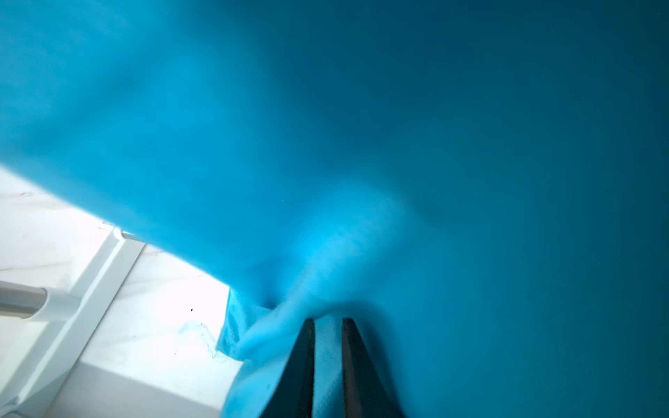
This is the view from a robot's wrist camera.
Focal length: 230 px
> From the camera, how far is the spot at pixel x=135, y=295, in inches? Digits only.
10
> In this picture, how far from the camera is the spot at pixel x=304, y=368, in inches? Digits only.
3
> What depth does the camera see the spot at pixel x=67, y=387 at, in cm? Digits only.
21
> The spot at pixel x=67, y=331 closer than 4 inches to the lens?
nope
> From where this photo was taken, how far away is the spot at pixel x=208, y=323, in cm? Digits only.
24
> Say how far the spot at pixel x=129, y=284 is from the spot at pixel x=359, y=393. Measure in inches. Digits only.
11
